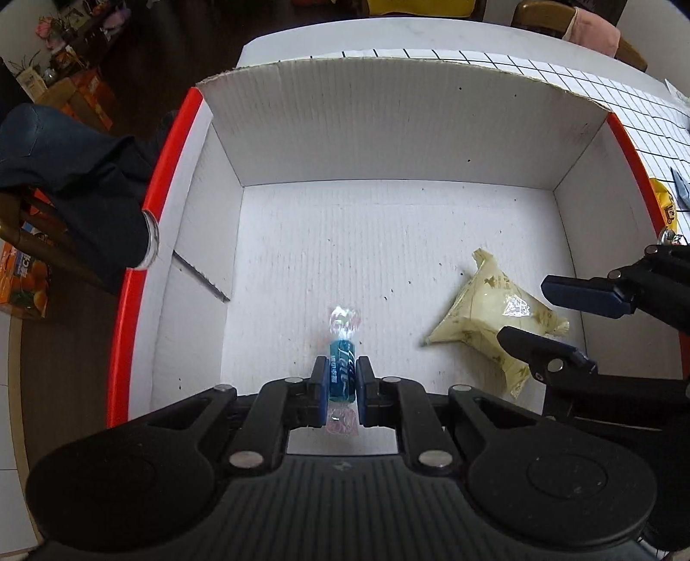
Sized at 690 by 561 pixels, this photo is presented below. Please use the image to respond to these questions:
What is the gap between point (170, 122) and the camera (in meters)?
0.621

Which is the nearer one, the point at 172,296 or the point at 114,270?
the point at 172,296

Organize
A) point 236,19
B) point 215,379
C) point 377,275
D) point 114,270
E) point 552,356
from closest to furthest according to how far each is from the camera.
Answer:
point 552,356, point 215,379, point 377,275, point 114,270, point 236,19

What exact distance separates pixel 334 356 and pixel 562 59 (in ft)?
1.829

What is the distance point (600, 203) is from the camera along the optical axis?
0.553ft

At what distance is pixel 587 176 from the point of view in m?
0.180

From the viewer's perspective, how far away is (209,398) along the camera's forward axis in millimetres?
92

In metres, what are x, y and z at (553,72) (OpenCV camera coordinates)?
(0.300, -0.305, 0.305)

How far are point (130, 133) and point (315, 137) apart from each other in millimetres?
1727

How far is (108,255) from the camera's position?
0.485m

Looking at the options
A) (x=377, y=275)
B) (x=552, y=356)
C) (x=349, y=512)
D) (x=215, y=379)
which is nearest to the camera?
(x=349, y=512)

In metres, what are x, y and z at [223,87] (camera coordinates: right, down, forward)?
(-0.070, -0.119, 0.155)

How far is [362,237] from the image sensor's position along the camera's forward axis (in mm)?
227

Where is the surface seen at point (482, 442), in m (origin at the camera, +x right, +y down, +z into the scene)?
(0.033, 0.036, 0.063)

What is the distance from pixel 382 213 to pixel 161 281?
0.523ft

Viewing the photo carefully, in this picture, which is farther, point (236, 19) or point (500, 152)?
point (236, 19)

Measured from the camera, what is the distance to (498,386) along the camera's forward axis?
0.618 feet

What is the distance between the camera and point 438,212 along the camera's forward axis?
0.230 meters

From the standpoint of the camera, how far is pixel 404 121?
0.186 meters

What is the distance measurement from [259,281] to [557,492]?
0.684 feet

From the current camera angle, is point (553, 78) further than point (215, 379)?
Yes

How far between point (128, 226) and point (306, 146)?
495 millimetres
